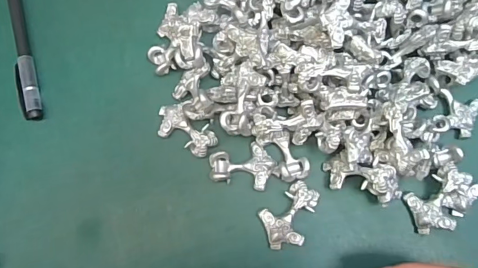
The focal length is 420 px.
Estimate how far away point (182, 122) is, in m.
0.264
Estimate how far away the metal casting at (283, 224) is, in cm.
25.6
